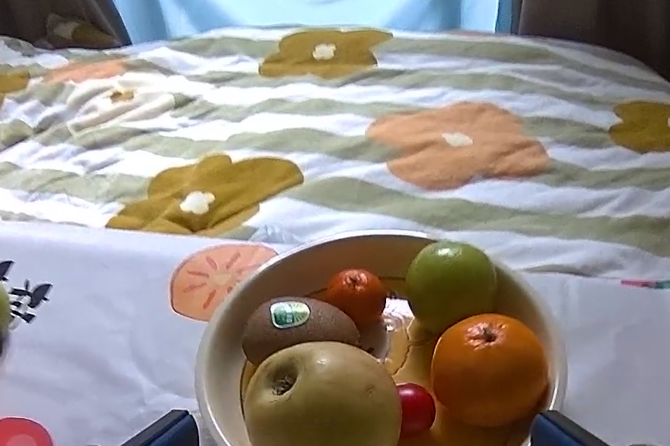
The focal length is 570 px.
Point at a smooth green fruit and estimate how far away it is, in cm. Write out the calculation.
Position in the image: (451, 278)
Edges: (408, 299), (493, 264)
Size in pixels = sqrt((493 - 408)^2 + (299 - 264)^2) = 92 px
Physical size ≈ 5.2 cm
Distance = focal length * physical size / size in pixels = 570 * 5.2 / 92 = 32.2 cm
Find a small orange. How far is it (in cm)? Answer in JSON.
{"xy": [489, 377], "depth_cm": 25.8}
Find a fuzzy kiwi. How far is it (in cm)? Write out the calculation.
Position in the image: (283, 322)
Edges: (242, 336), (346, 315)
Size in pixels = sqrt((346 - 242)^2 + (336 - 315)^2) = 106 px
Physical size ≈ 5.9 cm
Distance = focal length * physical size / size in pixels = 570 * 5.9 / 106 = 31.7 cm
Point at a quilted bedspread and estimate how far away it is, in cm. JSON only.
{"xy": [552, 155], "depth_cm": 82.1}
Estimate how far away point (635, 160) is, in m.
0.786
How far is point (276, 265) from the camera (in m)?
0.348
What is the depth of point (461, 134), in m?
0.868
